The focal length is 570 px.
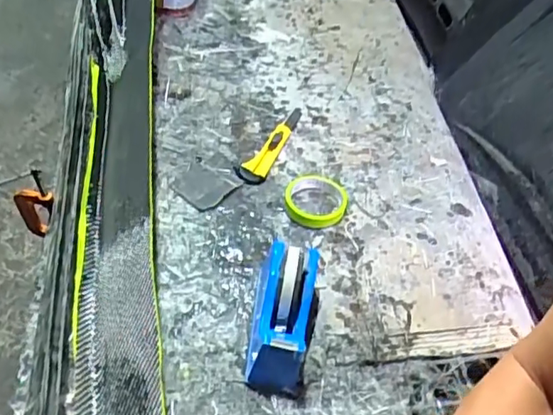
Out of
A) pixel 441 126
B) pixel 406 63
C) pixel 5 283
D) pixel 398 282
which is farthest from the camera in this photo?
pixel 5 283

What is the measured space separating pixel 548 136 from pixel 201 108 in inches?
41.83

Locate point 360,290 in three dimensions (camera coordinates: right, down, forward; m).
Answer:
(0.111, 0.111, 0.753)

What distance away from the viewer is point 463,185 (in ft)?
2.98

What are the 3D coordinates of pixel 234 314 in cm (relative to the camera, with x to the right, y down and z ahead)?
(-5.2, 13.4, 70.9)

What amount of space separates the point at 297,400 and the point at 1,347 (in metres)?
1.13

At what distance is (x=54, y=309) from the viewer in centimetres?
61.6

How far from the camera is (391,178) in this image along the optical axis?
0.90m

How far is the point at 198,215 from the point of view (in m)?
0.82

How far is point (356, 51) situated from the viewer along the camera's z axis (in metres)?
1.13

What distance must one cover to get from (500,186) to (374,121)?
2.802ft

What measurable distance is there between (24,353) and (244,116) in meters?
0.52

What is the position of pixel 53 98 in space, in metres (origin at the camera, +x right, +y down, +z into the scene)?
(-0.840, -0.411, 2.136)

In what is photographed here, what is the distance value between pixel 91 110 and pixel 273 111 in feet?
1.01

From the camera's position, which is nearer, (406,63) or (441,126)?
(441,126)

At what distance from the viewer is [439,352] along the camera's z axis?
70.1 cm

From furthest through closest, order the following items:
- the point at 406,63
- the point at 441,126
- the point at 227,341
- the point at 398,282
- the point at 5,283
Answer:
1. the point at 5,283
2. the point at 406,63
3. the point at 441,126
4. the point at 398,282
5. the point at 227,341

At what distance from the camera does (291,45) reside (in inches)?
45.08

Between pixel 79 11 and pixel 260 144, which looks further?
pixel 79 11

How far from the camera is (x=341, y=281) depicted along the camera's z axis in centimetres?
76.1

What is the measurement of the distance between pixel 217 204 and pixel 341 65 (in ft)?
1.40

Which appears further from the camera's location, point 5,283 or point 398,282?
point 5,283

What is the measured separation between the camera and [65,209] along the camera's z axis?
739 millimetres
